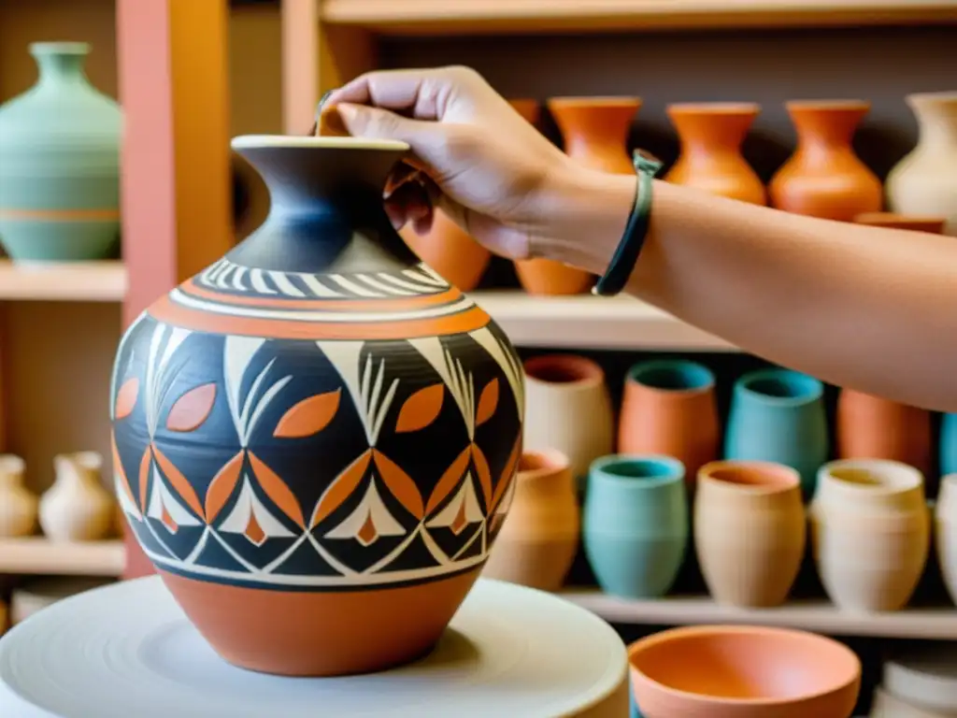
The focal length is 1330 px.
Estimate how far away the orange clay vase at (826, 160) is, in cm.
172.9
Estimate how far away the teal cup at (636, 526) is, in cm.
163.7
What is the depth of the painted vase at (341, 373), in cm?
85.4
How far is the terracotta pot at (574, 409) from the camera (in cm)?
172.6
